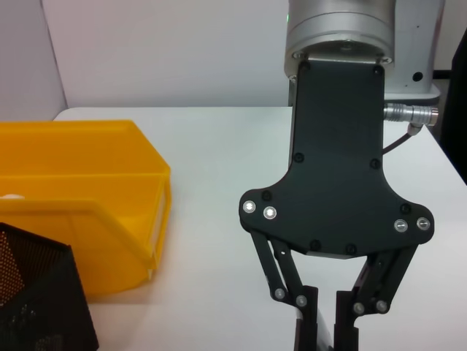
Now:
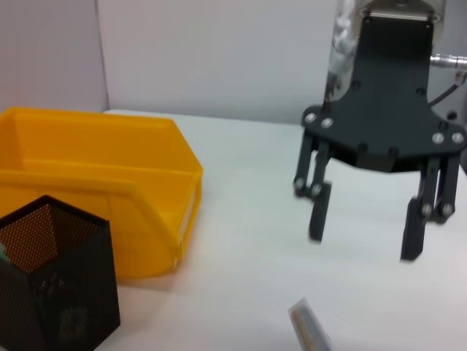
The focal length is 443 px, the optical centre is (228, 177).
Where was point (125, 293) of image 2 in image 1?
[100, 311]
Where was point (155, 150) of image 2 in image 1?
[116, 154]
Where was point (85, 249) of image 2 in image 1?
[47, 281]
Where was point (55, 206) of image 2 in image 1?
[12, 233]
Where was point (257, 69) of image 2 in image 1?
[218, 52]
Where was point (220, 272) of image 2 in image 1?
[198, 276]
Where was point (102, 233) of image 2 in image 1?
[65, 259]
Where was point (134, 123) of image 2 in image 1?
[91, 128]
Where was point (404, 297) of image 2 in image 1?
hidden
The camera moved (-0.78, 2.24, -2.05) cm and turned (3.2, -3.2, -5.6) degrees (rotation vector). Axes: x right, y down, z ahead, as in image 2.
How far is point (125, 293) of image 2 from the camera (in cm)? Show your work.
Same point in image 1: (100, 311)
Lens distortion: small
Without the rotation = (100, 311) rotated by (-3.2, 3.2, 5.6) degrees = (111, 324)
Parallax in y = 324 - 293 = 31 px
Pixels from centre = 324 - 177 = 147 px
Depth = (focal length * move down - pixels from centre * move ahead) / parallax = (443 * 2.24 - 147 * (-2.05)) / 31 = (992.32 - (-301.35)) / 31 = 1293.67 / 31 = 41.7 cm
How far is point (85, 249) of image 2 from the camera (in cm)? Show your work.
Same point in image 1: (47, 281)
Lens distortion: small
Without the rotation = (47, 281) rotated by (-3.2, 3.2, 5.6) degrees = (63, 288)
Parallax in y = 288 - 249 = 39 px
Pixels from centre = 288 - 177 = 111 px
Depth = (focal length * move down - pixels from centre * move ahead) / parallax = (443 * 2.24 - 111 * (-2.05)) / 39 = (992.32 - (-227.55)) / 39 = 1219.87 / 39 = 31.3 cm
